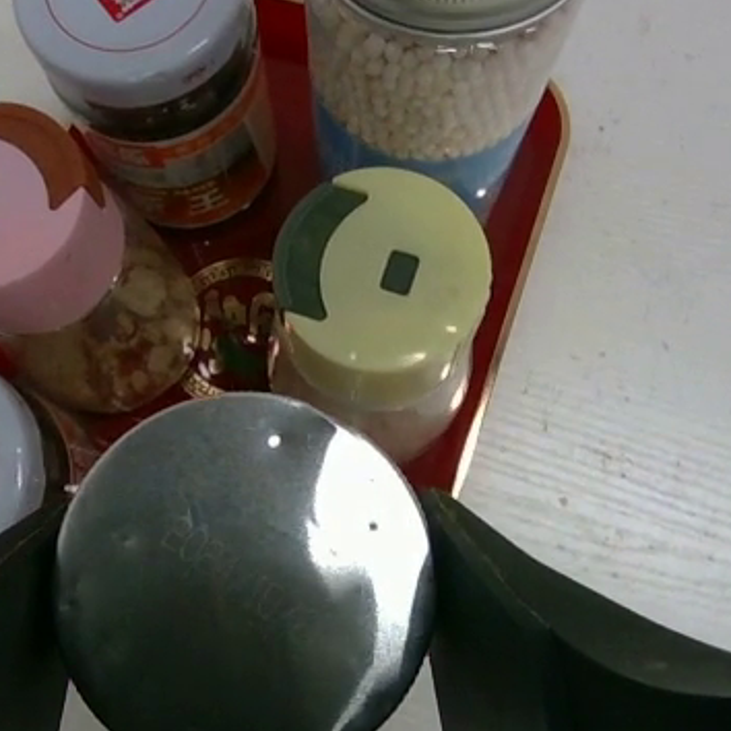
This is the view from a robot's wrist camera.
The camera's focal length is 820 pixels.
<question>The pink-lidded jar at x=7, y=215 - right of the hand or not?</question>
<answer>no</answer>
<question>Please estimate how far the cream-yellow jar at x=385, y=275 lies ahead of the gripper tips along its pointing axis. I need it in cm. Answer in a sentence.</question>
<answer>For the fingertips to be even with the cream-yellow jar at x=385, y=275, the arm must advance 5.0 centimetres.</answer>
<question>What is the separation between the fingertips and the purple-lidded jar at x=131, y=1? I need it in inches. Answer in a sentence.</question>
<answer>The distance separating the purple-lidded jar at x=131, y=1 from the fingertips is 5.4 inches.</answer>
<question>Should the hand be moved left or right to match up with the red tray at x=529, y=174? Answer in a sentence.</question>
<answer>Relative to the gripper, the red tray at x=529, y=174 is on the right.</answer>
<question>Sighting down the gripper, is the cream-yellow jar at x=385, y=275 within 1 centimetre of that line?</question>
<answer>no</answer>
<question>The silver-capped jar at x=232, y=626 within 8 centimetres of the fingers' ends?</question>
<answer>yes</answer>
